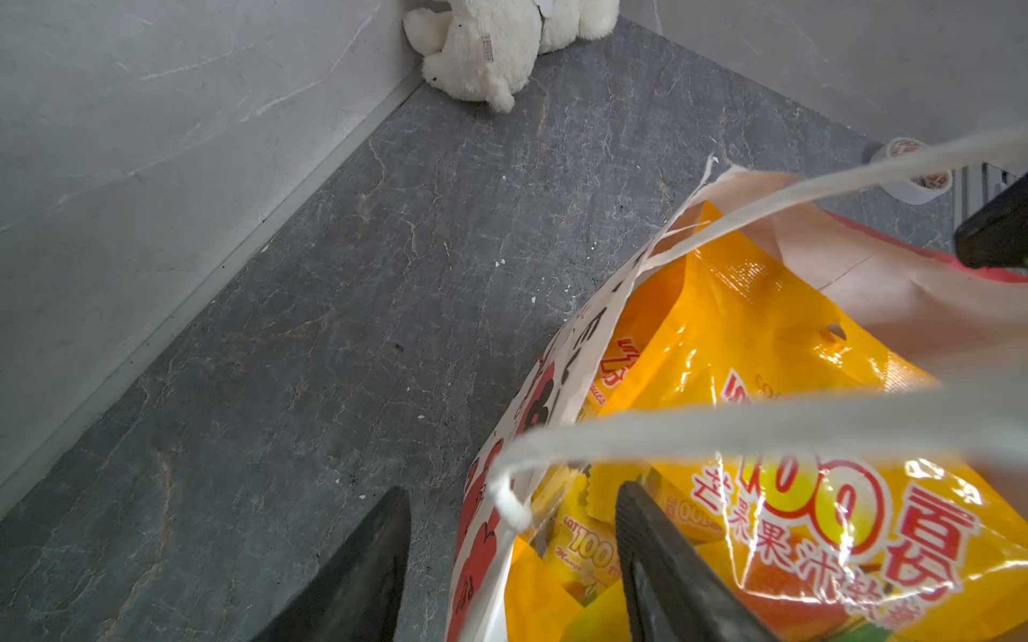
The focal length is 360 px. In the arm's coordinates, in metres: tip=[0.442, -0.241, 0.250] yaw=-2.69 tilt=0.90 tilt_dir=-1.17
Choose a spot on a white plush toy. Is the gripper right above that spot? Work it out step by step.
White plush toy: pixel (480, 43)
Spot straight below the gripper: (493, 491)
Gap right in the picture ≈ -0.024 m
Gap up in the picture ≈ 0.409 m
Picture right, in the arm's axes = (cos(yaw), sin(yaw)) = (cos(-2.69), sin(-2.69)) = (-0.900, -0.436)
Picture up, in the arm's axes = (-sin(yaw), cos(yaw)) = (0.436, -0.900)
Move = gap right * picture right + gap up * picture up = -0.024 * (-0.900, -0.436) + 0.409 * (0.436, -0.900) = (0.200, -0.358) m
New position = tip + move = (0.442, -0.241) + (0.200, -0.358) = (0.642, -0.599) m
Distance to move = sqrt(0.200^2 + (-0.358)^2) = 0.410 m
Lined up (within 0.02 m)? 0.410 >= 0.02, so no
